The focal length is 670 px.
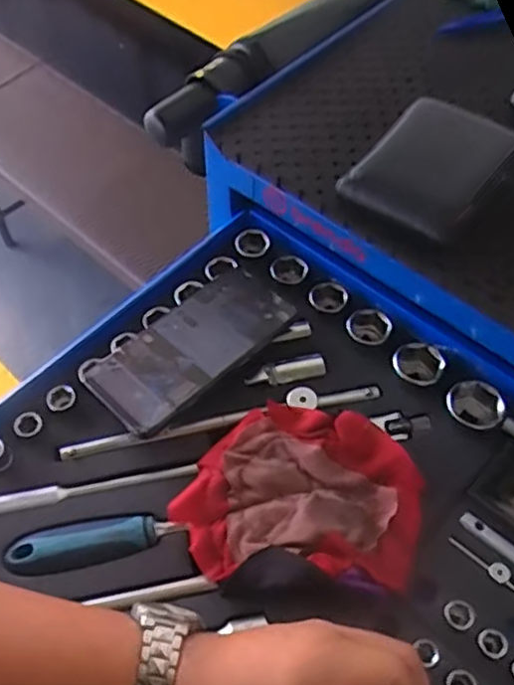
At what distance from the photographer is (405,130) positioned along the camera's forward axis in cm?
51.9

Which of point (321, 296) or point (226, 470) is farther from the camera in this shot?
point (321, 296)

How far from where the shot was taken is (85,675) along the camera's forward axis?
12.71 inches

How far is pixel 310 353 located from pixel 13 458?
0.24 meters

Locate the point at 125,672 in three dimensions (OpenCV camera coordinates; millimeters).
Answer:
(-67, 169, 329)

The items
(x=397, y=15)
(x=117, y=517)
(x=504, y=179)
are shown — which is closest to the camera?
(x=117, y=517)

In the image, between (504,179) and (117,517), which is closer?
(117,517)

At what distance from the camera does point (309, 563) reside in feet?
1.36

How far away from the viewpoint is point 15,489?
47.1 cm

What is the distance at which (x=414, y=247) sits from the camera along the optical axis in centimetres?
50.2

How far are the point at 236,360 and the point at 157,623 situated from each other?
215 millimetres

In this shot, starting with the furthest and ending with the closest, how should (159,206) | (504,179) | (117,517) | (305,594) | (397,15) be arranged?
(159,206), (397,15), (504,179), (117,517), (305,594)

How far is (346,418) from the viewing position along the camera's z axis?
1.591 feet

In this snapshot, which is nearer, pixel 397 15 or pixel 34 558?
pixel 34 558

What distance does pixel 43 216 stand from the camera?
172.6 centimetres

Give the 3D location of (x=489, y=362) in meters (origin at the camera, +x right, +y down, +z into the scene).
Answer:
(0.177, 0.016, 0.516)

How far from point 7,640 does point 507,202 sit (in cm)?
44.6

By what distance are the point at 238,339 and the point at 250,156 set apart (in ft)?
0.50

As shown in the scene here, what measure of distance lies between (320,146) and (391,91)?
0.310 ft

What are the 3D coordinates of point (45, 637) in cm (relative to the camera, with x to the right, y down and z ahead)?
(-10.4, 14.6, 31.7)

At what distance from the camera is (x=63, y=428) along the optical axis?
495 mm

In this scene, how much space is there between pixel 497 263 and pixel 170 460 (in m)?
0.28

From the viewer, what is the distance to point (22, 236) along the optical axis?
68.26 inches
